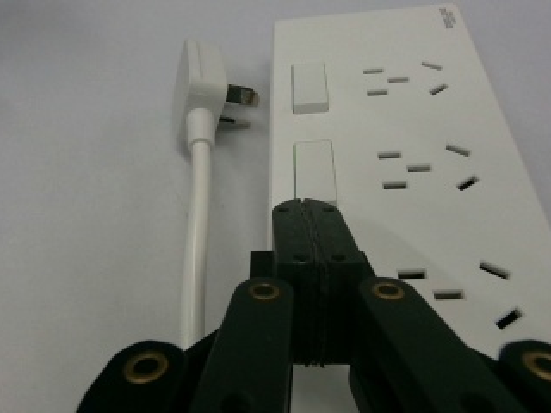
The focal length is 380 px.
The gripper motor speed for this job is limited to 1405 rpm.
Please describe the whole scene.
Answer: A white power strip with several outlets and rocker switches lies on a pale surface, with a white plug and its cable to the left of it. A black gripper with brass-coloured rings at its joints reaches in from the bottom of the view, its fingers closed together in front of the power strip.
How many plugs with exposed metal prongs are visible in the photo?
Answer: There is one plug with exposed metal prongs.
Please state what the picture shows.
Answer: The picture shows a black robotic gripper in front of a white power strip, with a white plug and cable lying beside it on a light surface.
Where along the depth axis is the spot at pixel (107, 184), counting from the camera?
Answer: 6.8 inches
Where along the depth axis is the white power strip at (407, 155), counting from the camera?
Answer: 5.2 inches
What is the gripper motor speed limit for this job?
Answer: 1405 rpm.
